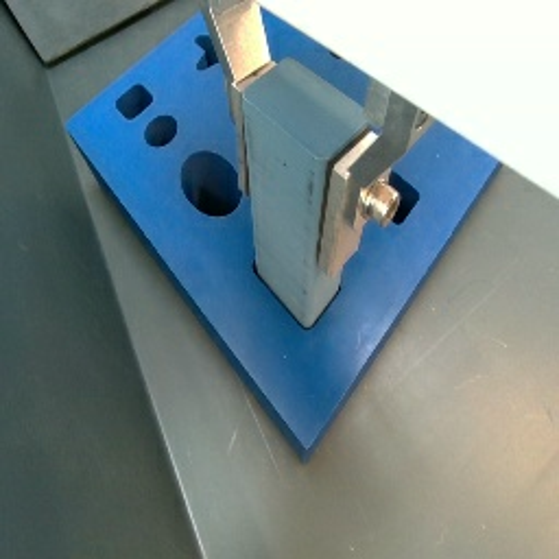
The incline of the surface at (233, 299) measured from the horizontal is 2 degrees.
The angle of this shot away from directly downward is 29 degrees.
